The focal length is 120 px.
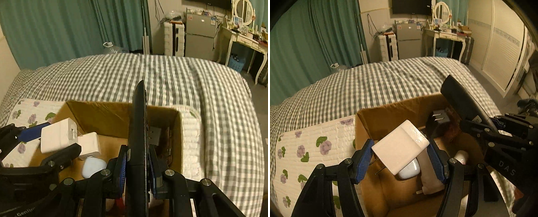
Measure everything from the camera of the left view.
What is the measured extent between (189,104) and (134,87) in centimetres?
16.0

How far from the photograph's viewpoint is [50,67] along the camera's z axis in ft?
1.895

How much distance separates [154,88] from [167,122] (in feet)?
0.499

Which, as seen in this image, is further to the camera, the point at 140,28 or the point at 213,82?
the point at 140,28

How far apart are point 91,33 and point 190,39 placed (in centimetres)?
154.2

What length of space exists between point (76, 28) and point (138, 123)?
1.908 meters

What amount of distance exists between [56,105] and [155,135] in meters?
0.363

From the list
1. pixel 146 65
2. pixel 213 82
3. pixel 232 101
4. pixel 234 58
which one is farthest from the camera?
pixel 234 58

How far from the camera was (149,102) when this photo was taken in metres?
0.313

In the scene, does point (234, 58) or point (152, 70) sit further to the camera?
point (234, 58)

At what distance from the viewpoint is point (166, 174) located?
70 mm

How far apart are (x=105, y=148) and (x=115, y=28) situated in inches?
87.70

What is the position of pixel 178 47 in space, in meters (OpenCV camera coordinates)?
(0.598, -0.840, 1.448)

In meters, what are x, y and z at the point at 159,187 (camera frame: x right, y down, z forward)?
(0.015, 0.048, 0.062)

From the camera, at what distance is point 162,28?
1.597 metres

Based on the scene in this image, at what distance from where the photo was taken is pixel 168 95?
32.0cm

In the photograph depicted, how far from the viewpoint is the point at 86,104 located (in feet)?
0.719

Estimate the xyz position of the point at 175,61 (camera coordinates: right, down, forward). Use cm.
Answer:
(15.3, -17.7, 41.9)

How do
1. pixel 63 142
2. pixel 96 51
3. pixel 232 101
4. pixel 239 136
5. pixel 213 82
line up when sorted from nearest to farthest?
pixel 63 142 → pixel 239 136 → pixel 232 101 → pixel 213 82 → pixel 96 51

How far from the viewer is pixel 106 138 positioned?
281 mm

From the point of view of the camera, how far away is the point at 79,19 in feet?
4.425

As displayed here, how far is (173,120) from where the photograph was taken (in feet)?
0.666

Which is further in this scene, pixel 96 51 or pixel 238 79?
pixel 96 51
